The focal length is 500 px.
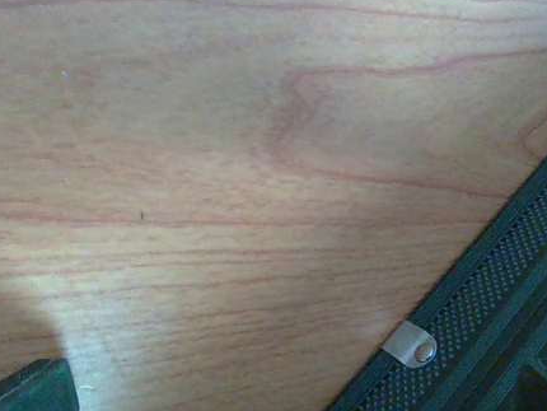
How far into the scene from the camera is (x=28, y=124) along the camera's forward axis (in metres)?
0.09

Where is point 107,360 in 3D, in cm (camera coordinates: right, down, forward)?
(-3.4, 3.2, 10.3)

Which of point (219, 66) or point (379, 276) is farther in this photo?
point (379, 276)

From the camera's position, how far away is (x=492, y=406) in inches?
4.42

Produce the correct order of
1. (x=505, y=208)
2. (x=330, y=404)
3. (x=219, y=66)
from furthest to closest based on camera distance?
(x=505, y=208) → (x=330, y=404) → (x=219, y=66)

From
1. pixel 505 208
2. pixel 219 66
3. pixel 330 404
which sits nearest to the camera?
pixel 219 66

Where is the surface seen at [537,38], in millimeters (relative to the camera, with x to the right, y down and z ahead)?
(82, -52, 151)

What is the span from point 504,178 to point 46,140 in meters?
0.13

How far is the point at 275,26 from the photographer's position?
4.25 inches

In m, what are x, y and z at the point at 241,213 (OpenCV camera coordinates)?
(-0.007, 0.002, 0.112)

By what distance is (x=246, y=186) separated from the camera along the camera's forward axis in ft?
0.37

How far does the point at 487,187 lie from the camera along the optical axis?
15.2 cm

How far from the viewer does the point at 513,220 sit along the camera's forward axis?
5.88 inches

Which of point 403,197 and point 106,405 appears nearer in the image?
point 106,405

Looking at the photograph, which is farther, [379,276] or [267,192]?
[379,276]

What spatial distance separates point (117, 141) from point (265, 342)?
0.06 metres

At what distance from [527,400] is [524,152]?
9.4cm

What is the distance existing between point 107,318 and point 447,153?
99 millimetres

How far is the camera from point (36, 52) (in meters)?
0.09

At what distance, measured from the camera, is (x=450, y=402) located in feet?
0.39

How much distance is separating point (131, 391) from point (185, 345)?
0.01 metres

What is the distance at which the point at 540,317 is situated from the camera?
122 millimetres

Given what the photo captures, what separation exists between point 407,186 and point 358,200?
0.68 inches
